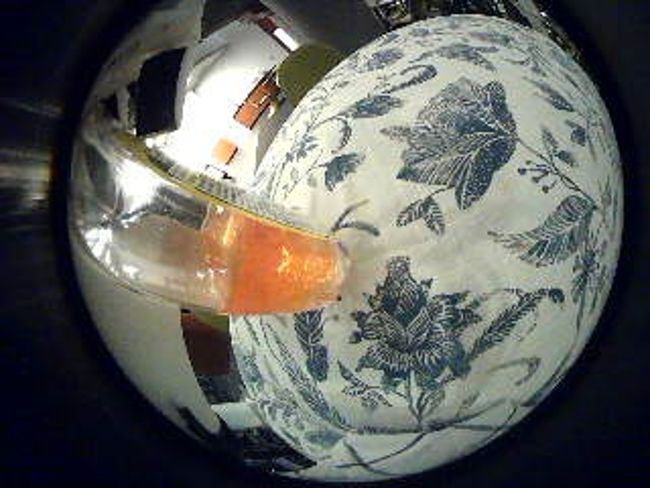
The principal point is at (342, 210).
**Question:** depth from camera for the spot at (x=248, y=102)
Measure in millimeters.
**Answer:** That's 3438 mm.

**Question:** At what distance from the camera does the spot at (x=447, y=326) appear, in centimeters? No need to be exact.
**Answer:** It's about 5 cm away.

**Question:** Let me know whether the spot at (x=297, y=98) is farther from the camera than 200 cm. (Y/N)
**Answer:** N

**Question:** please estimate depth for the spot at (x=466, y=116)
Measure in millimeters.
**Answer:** Roughly 82 mm from the viewpoint.

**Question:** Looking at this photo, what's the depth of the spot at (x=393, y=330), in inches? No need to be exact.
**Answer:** The camera is 3 in from the spot at (x=393, y=330).

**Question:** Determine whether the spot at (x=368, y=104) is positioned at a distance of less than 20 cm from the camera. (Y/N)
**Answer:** Y

